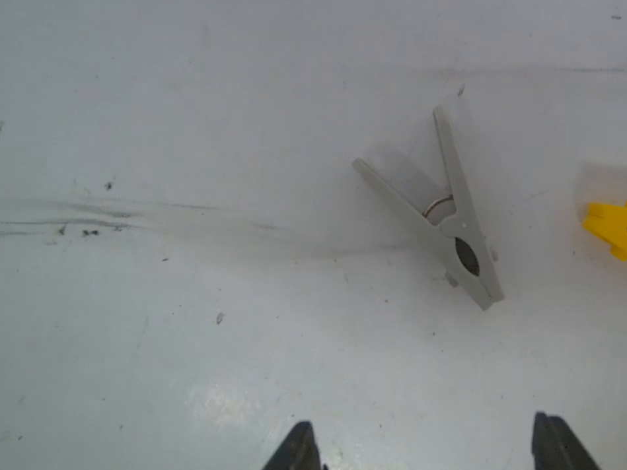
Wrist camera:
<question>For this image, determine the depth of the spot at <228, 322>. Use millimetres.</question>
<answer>I'd estimate 153 millimetres.</answer>
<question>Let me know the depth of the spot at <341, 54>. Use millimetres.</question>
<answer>137 millimetres, roughly.</answer>
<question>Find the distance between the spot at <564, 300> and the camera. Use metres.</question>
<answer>The camera is 0.129 metres from the spot at <564, 300>.</answer>
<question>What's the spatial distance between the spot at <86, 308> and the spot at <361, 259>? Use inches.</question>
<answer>Looks like 3.5 inches.</answer>
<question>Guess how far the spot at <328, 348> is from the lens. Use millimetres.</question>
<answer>The spot at <328, 348> sits about 147 millimetres away.</answer>
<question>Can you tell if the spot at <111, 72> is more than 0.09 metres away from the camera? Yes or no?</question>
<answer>yes</answer>
